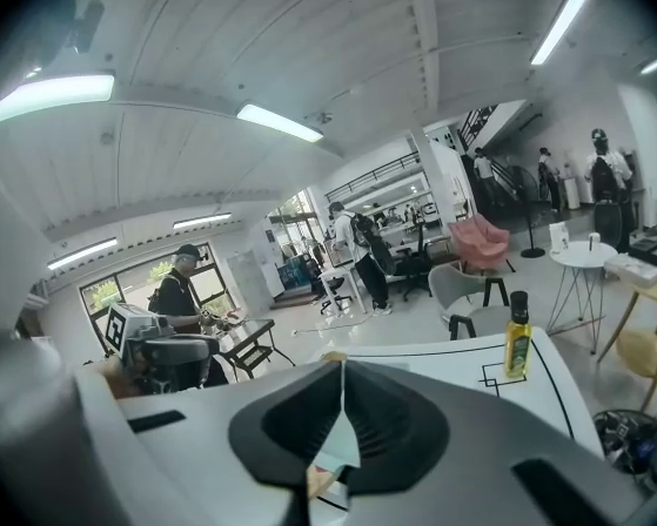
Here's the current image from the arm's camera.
Question: How far is the spot at (208, 193) located from the spot at (247, 339), in feet?
Answer: About 9.2 ft

Question: Checking: how far is the spot at (310, 314) from the spot at (431, 310), in feet?
Answer: About 7.5 ft

Question: What's the camera depth reading for the spot at (330, 274), in feet?
Answer: About 8.8 ft

Question: How far off is the spot at (431, 310) from whoever took this picture, in feet?
Answer: About 6.0 ft

Question: Tell me how far into the scene the spot at (208, 193) sits, measured from the camera. (in feet)
Answer: About 9.5 ft

